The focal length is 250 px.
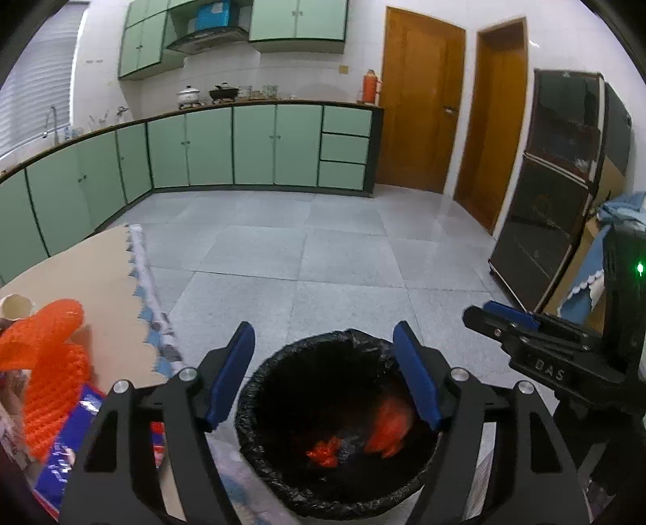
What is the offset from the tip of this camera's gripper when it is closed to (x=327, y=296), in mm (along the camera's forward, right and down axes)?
(873, 8, 91)

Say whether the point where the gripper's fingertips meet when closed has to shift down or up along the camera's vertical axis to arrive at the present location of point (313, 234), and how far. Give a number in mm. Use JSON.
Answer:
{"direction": "up", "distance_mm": 216}

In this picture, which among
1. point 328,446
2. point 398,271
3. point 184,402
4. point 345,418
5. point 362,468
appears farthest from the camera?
point 398,271

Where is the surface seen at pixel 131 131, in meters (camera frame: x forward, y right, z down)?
(1.436, -1.706, -1.173)

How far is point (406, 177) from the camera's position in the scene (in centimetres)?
247.0

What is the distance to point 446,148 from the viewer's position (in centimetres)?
227.0

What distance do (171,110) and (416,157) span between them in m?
2.791

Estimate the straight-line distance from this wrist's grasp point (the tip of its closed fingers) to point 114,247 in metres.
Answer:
0.356

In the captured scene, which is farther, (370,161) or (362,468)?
(370,161)

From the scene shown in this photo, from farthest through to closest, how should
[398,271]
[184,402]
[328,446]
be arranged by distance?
[398,271] → [328,446] → [184,402]

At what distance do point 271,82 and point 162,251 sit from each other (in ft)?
6.292

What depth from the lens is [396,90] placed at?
194.8 centimetres

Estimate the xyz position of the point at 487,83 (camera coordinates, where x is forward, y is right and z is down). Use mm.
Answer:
(1609, 1670, -1872)

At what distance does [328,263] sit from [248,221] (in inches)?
25.34

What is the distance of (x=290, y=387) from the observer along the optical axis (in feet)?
1.419

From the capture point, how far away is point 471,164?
2173 millimetres

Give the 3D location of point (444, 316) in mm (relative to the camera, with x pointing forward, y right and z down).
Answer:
(944, 500, 216)

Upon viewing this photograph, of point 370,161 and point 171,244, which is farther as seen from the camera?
point 370,161

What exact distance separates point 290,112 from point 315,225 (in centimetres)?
96.8

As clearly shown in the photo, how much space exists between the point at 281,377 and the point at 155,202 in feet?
7.021

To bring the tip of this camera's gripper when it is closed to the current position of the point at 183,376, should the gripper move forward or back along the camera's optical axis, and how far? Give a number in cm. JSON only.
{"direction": "back", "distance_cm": 5.8}

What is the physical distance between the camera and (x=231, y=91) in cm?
168.1

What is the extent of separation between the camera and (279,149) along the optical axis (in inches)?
71.93

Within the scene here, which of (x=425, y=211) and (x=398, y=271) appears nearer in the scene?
(x=398, y=271)

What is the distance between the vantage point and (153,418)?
0.060m

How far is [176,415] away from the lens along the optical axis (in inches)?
2.20

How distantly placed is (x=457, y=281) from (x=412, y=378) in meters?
1.242
